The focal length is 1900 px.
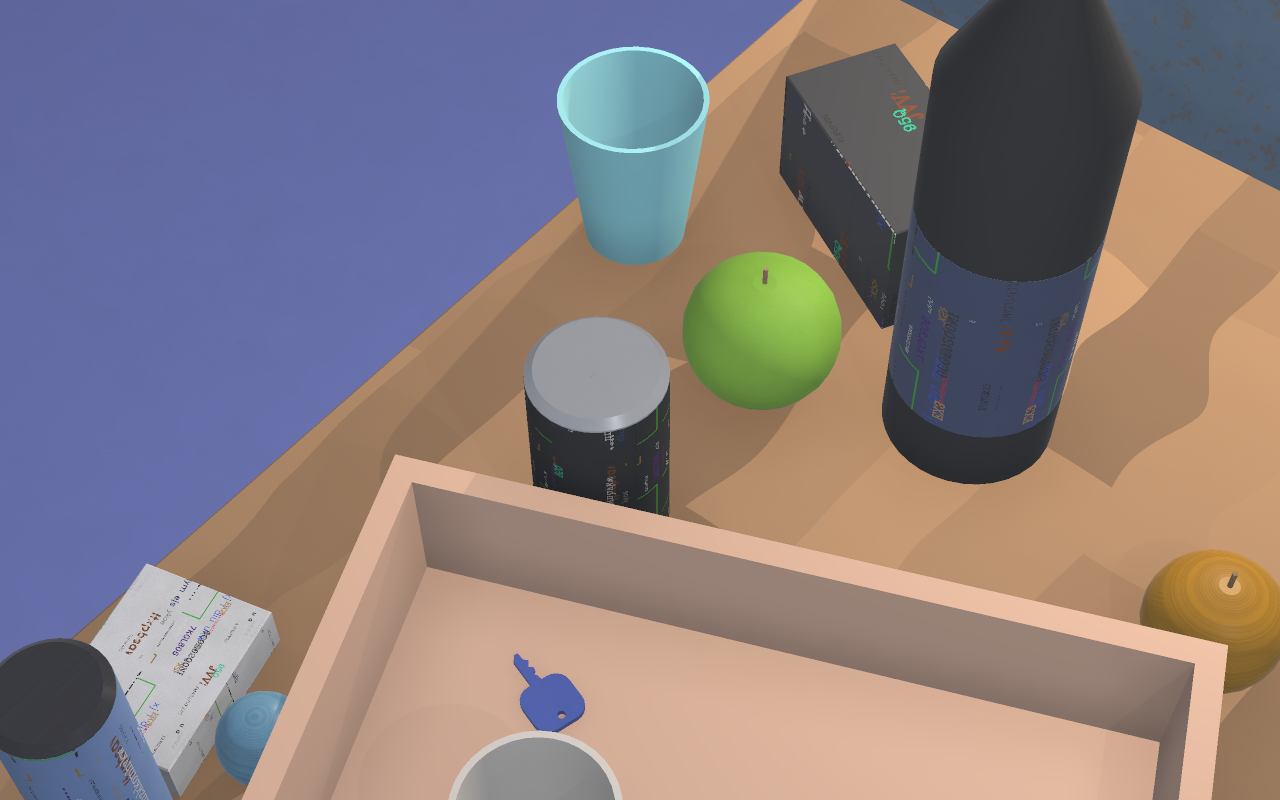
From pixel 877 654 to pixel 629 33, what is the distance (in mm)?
1796

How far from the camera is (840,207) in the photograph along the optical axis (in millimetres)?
1018

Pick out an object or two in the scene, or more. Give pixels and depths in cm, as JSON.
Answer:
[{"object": "key", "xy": [549, 699], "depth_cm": 87.8}, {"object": "box", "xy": [183, 663], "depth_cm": 86.8}]

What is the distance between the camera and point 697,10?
2586 mm

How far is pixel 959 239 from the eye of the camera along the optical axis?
2.718 feet

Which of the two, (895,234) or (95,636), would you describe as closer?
(95,636)

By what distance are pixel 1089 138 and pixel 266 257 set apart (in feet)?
5.49

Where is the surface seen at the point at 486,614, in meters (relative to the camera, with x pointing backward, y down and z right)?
(-0.910, 0.103, -0.074)

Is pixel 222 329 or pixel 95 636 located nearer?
pixel 95 636

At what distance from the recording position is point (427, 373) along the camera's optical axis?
1004 mm

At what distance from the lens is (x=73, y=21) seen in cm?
258.3

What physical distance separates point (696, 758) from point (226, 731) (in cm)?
21.0

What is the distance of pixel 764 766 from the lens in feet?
2.82

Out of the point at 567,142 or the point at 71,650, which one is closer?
the point at 71,650

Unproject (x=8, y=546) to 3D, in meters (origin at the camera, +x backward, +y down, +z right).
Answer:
(-2.064, 0.159, -0.687)

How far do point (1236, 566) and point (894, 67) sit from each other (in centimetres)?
33.8

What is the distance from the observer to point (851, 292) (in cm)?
103.6

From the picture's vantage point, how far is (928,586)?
833mm
